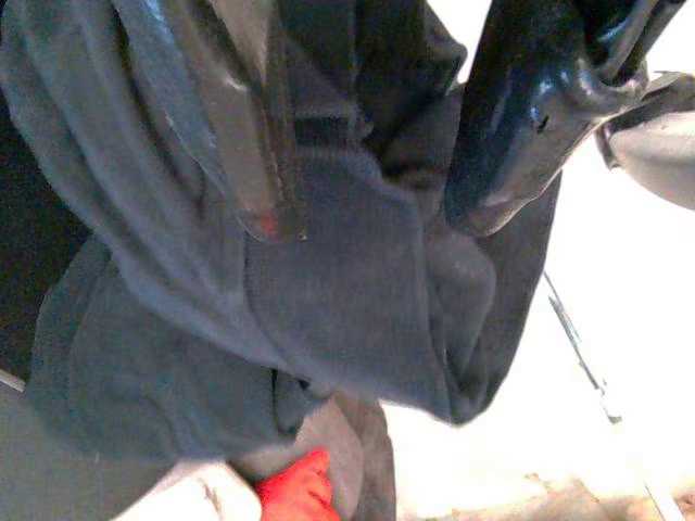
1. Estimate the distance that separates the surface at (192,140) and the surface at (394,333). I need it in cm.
9.8 centimetres.
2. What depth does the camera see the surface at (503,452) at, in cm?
107.0 centimetres.
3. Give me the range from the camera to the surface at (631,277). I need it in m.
0.852 metres.
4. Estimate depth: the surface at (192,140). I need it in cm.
6.5 centimetres.
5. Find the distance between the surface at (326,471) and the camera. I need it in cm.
68.4 centimetres.
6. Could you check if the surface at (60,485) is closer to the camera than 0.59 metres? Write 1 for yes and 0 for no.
1
